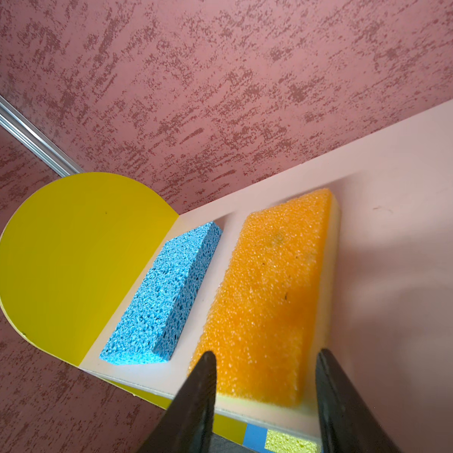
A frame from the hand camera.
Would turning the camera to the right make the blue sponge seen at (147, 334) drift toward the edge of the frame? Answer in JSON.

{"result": "yes"}

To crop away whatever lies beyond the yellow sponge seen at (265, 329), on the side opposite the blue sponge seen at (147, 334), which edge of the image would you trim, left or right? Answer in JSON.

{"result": "right"}

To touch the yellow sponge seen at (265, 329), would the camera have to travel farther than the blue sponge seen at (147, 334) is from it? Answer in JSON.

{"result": "no"}

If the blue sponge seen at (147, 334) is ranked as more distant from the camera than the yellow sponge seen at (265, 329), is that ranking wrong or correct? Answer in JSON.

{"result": "correct"}

